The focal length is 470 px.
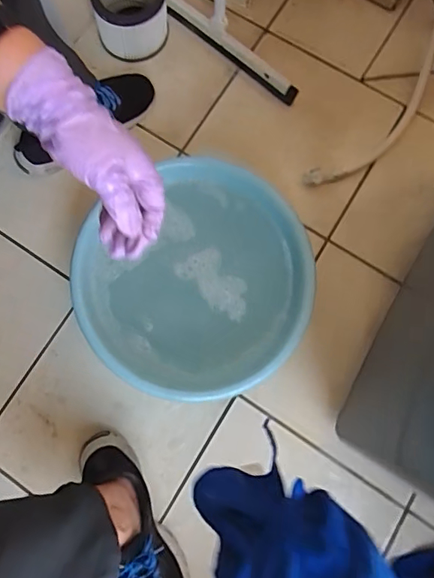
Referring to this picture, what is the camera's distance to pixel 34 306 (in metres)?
0.78

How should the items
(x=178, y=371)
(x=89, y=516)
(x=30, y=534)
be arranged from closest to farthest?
(x=30, y=534), (x=89, y=516), (x=178, y=371)

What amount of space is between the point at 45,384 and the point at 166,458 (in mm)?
226

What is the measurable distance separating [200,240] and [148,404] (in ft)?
0.91

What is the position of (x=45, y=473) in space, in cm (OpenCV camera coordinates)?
(-27.3, 28.5, 77.0)

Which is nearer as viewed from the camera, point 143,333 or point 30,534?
point 30,534

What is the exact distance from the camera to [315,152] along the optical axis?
838 millimetres

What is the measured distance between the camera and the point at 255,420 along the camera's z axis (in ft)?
2.63

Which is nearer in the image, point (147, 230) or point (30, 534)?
point (147, 230)

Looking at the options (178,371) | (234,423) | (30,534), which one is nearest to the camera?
(30,534)

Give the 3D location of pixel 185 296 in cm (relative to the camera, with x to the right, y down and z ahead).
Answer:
(-5.2, 0.9, 74.4)

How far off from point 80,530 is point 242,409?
1.043 feet

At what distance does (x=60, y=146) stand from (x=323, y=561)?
1.127 feet

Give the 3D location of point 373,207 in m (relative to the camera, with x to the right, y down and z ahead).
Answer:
(0.271, -0.148, 0.847)

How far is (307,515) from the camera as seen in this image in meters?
0.40

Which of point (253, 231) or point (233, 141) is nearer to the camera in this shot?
point (253, 231)

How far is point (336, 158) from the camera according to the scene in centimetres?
84.2

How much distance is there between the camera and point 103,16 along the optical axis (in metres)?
0.72

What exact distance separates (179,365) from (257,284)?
0.562ft

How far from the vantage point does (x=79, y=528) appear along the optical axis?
56.3 centimetres

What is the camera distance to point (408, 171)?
0.84 metres

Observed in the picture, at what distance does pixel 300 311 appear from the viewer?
2.443 ft

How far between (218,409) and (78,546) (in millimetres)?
300
